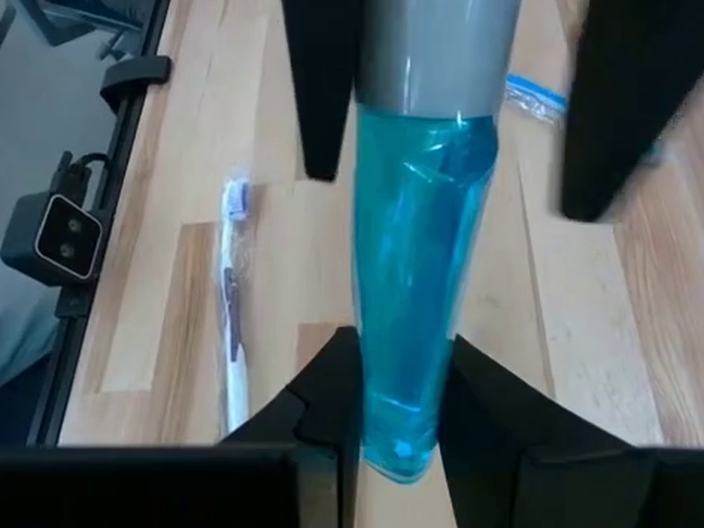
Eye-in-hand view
Query: For this image, is the camera closer to the surface at (157, 167) or not, when compared with the teal tube located at (418, 294)?
Result: No.
Query: For this image, is the camera closer to the surface at (387, 413) or not, when compared with the surface at (312, 217)?
Result: Yes.
Query: For this image, is the camera closer to the surface at (367, 191) or not, when compared with the surface at (41, 309)?
Result: Yes.
